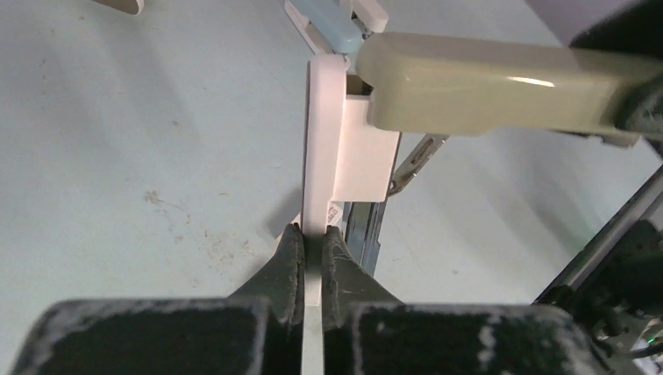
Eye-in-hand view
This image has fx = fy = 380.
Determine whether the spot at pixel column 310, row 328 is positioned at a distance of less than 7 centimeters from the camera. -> no
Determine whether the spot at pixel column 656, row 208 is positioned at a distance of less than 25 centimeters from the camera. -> no
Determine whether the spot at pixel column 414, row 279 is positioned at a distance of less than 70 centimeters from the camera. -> yes
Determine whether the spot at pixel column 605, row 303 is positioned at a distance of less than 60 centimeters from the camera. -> yes
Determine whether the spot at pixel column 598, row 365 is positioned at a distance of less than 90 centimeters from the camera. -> yes
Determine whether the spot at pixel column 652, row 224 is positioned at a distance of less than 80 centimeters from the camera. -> yes
